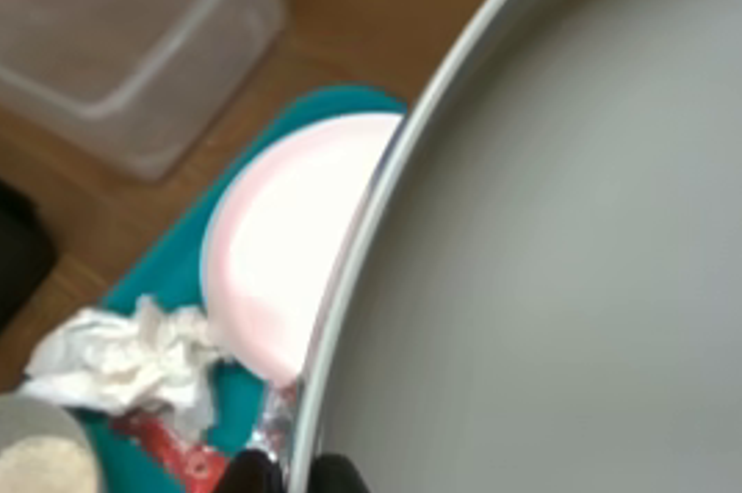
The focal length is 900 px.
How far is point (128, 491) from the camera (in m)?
0.495
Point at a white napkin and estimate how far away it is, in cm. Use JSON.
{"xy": [114, 364], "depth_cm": 48.0}
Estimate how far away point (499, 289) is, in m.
0.121
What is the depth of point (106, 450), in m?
0.511
